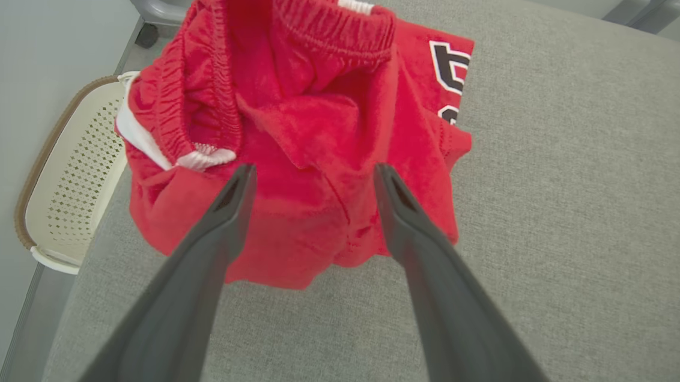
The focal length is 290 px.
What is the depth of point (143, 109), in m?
0.153
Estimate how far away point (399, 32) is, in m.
0.183
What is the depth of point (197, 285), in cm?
6.5
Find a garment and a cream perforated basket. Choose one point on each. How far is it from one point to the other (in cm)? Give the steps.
Garment: pixel (306, 99), depth: about 13.2 cm
Cream perforated basket: pixel (71, 183), depth: about 48.4 cm
Gap across the image: about 40.3 cm
Depth gap = 48.4 - 13.2 = 35.2 cm
Straight-line distance = sqrt(gap across the image^2 + depth gap^2) = sqrt(40.3^2 + 35.2^2) = 53.5 cm
